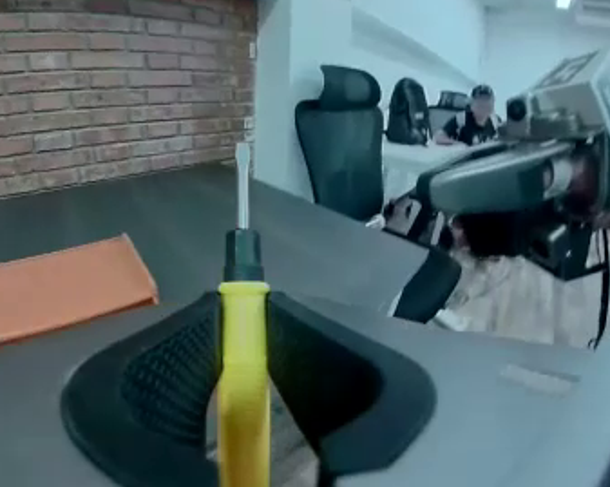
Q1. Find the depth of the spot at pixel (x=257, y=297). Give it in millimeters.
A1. 113 mm or so.

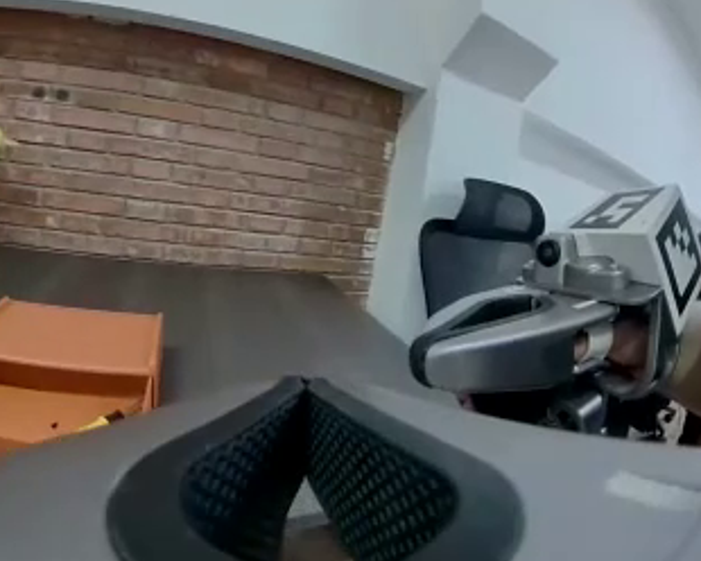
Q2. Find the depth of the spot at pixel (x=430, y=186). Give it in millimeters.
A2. 1012 mm or so.

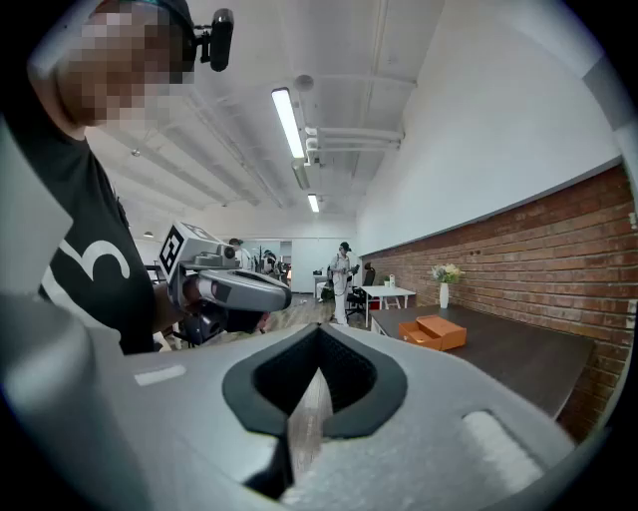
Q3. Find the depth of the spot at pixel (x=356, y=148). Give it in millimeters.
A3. 1823 mm or so.

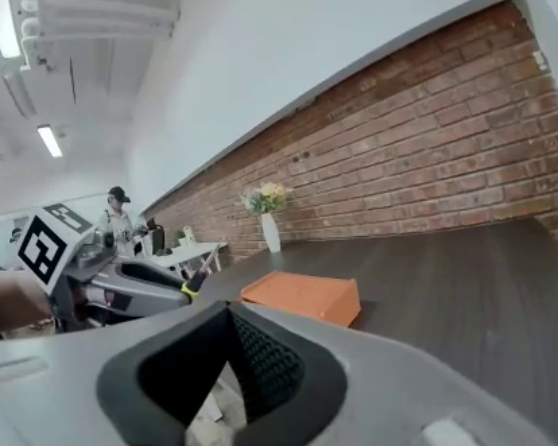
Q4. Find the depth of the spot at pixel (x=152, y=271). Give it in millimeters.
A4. 220 mm or so.

